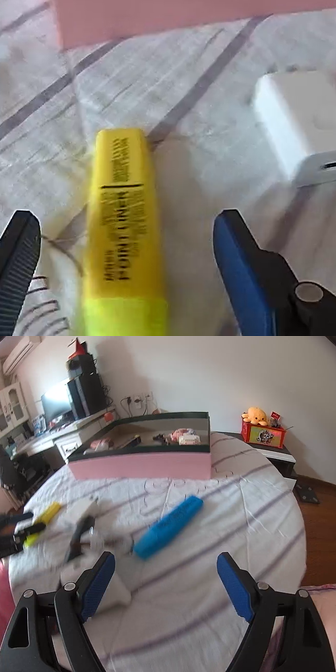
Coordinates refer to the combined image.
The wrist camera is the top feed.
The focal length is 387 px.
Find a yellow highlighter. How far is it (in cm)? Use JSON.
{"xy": [124, 271], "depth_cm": 10.6}
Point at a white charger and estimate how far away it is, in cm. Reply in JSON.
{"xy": [311, 125], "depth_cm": 14.4}
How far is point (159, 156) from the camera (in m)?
0.162
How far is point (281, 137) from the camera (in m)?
0.153
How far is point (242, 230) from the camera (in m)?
0.102
